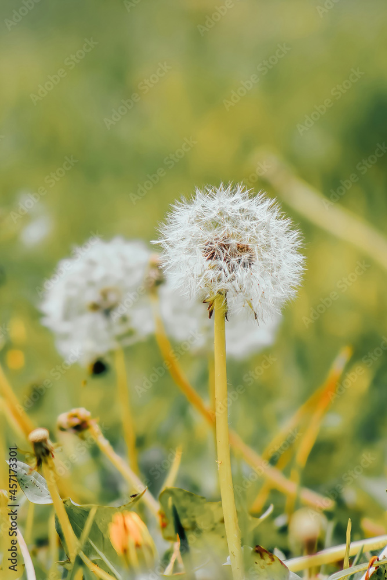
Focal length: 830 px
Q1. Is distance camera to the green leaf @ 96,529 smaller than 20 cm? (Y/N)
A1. N

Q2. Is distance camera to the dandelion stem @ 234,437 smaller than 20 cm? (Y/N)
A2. N

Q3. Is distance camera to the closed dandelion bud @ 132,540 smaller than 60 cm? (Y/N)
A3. Y

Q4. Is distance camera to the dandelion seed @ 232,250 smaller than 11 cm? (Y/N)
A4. N

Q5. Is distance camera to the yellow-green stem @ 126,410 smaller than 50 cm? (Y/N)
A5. Y

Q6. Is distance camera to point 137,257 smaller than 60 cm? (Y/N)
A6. Y

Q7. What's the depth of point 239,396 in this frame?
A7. 37.2 cm

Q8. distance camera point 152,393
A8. 38.3 cm

